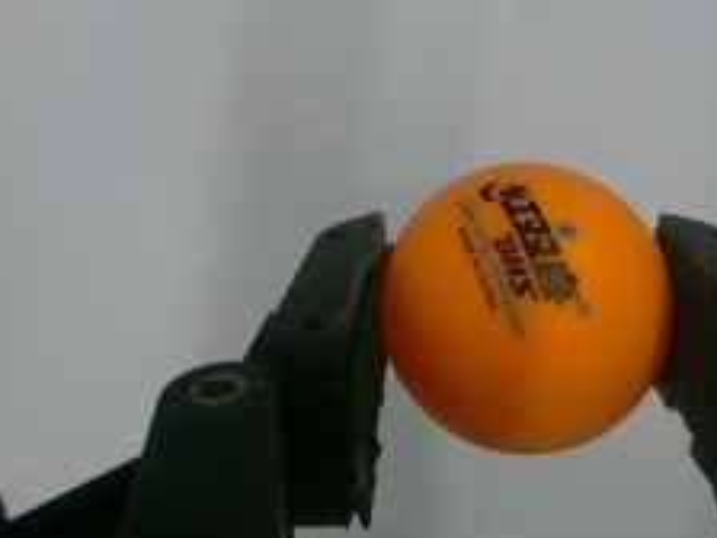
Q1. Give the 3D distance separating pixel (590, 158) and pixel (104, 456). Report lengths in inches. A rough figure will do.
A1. 10

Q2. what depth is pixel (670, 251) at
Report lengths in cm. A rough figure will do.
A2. 8

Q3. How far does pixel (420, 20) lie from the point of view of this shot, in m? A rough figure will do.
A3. 0.30

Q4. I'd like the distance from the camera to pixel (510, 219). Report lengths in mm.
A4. 70

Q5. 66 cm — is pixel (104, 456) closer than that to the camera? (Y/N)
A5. Y

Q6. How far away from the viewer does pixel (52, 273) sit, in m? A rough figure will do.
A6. 0.35

